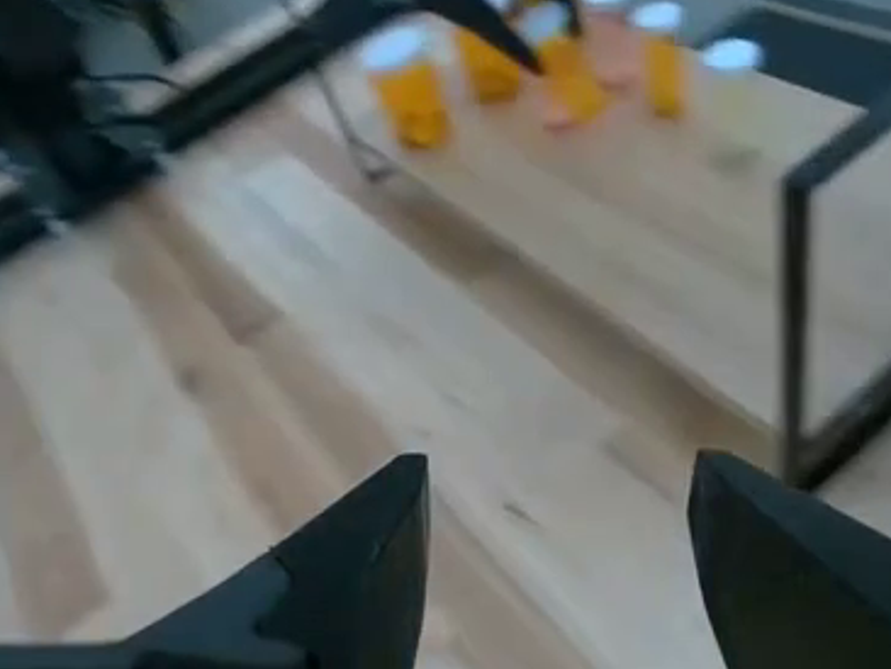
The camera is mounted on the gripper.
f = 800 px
Q1. Reading the objects left to right like words in a sentence, does the white cap @ (736, 57) come after or before the bottle @ (395, 54)?
[A] before
[B] after
A1. B

Q2. A curtain drawn across the picture starting from the right side would cover which first, the bottle @ (395, 54) or the white cap @ (736, 57)?
[A] the bottle
[B] the white cap
A2. B

